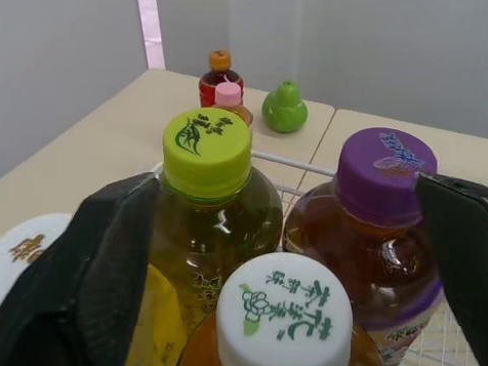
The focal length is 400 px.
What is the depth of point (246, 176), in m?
0.158
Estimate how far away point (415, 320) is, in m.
0.150
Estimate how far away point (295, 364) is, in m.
0.076
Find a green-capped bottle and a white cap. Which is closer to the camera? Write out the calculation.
Green-capped bottle: pixel (218, 207), depth ≈ 15.5 cm
White cap: pixel (285, 314), depth ≈ 8.2 cm
Compare the depths: 8.2 < 15.5
Answer: white cap
